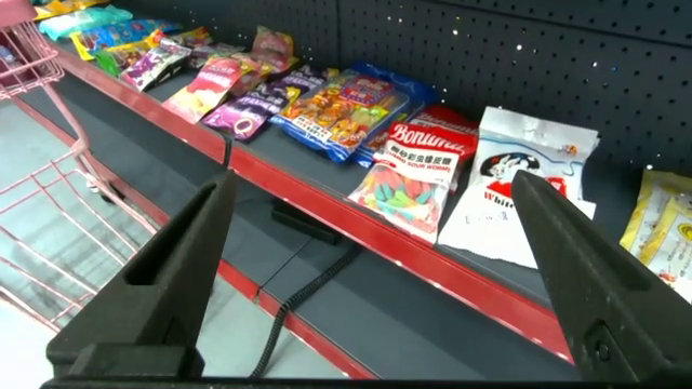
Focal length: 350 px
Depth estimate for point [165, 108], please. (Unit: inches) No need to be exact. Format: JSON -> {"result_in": 26}
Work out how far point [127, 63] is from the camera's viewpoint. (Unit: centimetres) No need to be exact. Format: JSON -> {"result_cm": 77}
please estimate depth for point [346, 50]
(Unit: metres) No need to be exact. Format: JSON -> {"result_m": 0.70}
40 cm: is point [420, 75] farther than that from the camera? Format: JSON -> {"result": true}
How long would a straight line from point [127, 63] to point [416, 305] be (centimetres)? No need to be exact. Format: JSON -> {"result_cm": 83}
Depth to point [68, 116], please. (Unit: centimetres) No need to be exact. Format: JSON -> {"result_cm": 76}
